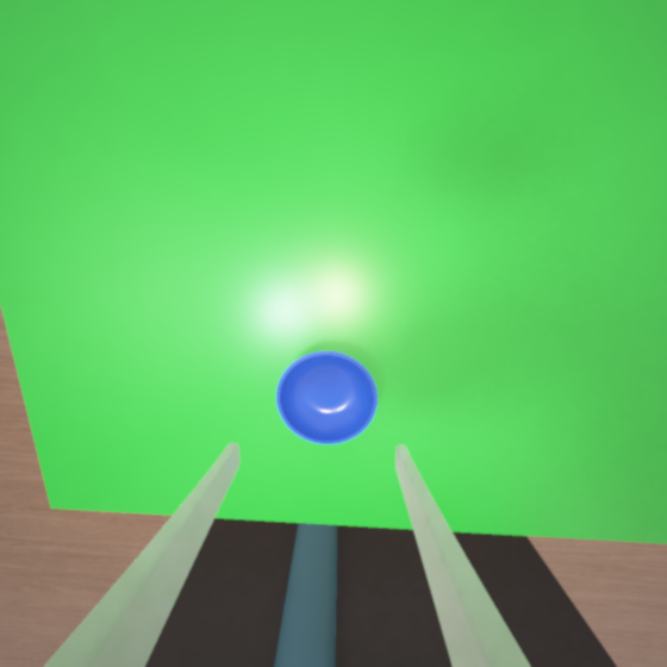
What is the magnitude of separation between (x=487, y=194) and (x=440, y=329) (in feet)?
0.351

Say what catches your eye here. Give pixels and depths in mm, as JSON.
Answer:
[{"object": "bowl", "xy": [326, 398], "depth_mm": 243}]

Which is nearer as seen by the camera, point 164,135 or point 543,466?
point 164,135

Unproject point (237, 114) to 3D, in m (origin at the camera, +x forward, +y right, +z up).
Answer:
(0.197, -0.069, 0.158)

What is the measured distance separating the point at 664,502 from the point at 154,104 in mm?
560

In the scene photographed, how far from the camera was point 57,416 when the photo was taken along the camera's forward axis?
10.23 inches

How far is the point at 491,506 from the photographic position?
0.270 metres

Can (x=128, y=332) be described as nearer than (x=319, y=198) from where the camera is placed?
No

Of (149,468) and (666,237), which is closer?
(666,237)

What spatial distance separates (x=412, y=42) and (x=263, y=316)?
220 mm

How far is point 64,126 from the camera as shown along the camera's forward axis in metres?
0.202

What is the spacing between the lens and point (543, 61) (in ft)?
0.607

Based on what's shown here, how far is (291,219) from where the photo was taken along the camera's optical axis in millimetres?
213

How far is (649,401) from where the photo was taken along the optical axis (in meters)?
0.240

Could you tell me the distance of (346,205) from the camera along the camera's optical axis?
0.209 metres

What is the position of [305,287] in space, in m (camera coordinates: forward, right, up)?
(0.225, -0.023, 0.038)

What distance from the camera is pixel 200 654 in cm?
43.9

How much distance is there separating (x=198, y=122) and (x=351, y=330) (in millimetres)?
193
